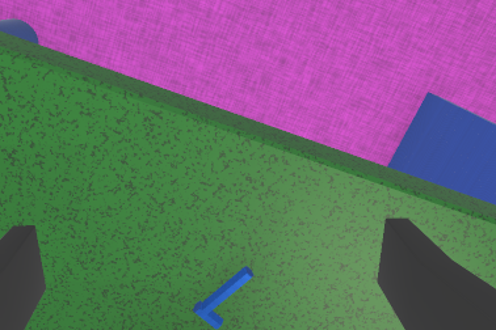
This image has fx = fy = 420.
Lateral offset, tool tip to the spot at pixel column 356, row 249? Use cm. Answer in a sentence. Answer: With respect to the gripper tips, the lateral displacement of the spot at pixel column 356, row 249 is 7.2cm to the right.
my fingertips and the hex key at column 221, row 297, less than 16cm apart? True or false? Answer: True.
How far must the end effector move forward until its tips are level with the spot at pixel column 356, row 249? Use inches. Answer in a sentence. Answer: Only counting the approach direction, the spot at pixel column 356, row 249 is forward of the fingertip plane by 2.4in.
